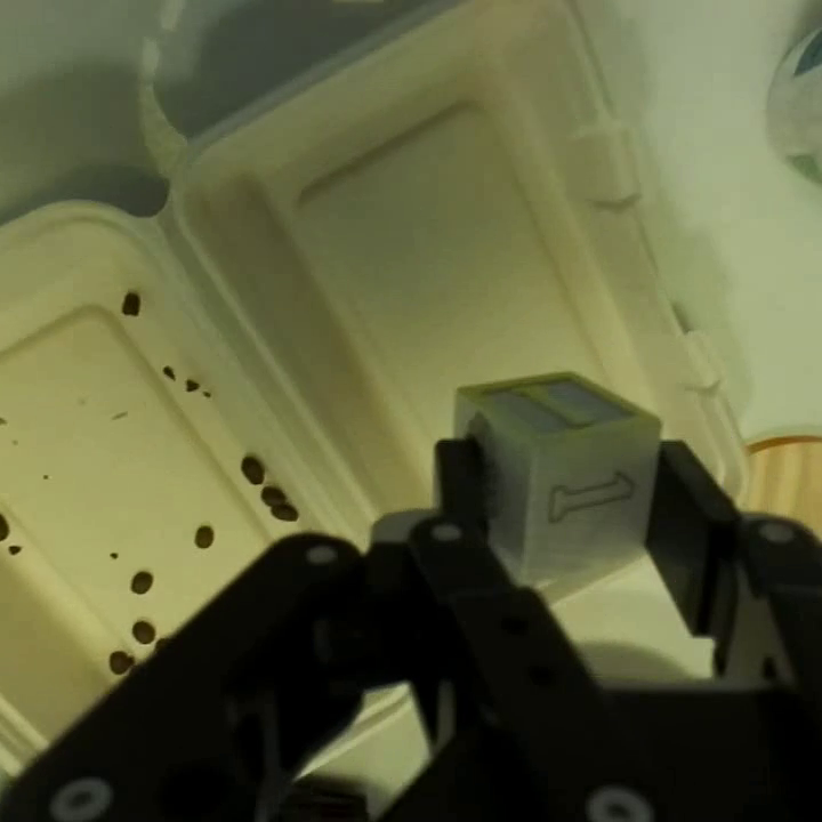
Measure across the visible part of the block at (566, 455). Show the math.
Actual size ≈ 4.5 cm
Edges: (542, 376), (604, 578)
Size in the image = sqrt((604 - 542)^2 + (578 - 376)^2) = 211 px
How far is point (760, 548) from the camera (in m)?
0.12
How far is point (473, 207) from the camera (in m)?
0.31
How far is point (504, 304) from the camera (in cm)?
32.8
